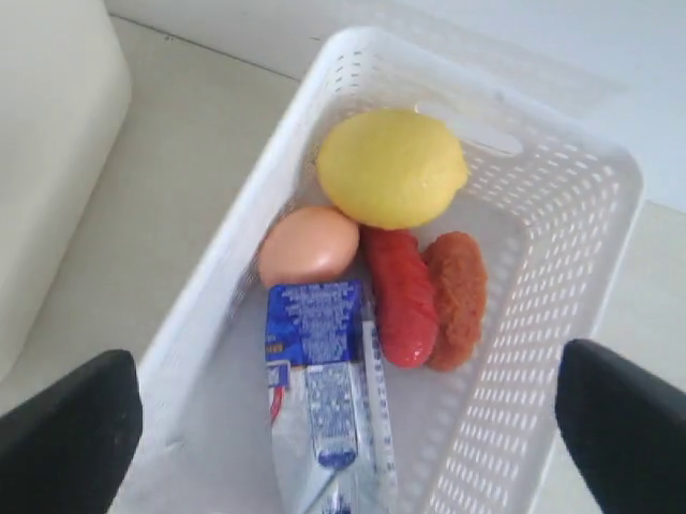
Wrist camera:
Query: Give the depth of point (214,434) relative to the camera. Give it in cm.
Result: Its depth is about 26.1 cm.
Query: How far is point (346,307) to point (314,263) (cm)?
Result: They're about 2.6 cm apart.
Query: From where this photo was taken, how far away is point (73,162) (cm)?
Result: Somewhere near 24.9 cm.
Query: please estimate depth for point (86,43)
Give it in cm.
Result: Looks like 22.7 cm.
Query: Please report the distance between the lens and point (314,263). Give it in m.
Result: It's 0.243 m away.
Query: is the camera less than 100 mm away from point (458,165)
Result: no
